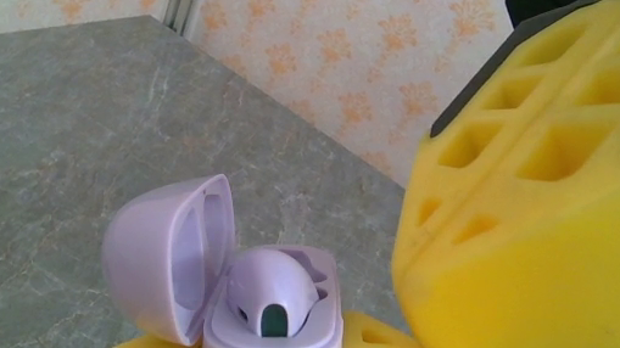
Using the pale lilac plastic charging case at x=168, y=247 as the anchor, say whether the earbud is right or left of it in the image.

right

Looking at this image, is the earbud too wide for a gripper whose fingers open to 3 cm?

no

